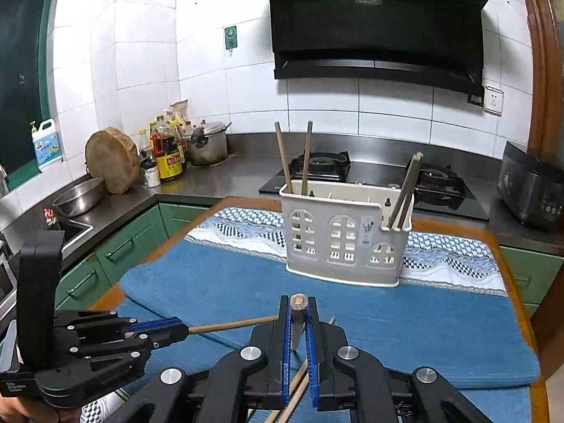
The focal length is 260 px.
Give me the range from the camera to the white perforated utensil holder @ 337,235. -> around 0.366 m
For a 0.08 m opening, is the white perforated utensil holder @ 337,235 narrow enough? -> no
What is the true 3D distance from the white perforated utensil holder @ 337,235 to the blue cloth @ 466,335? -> around 0.244 m
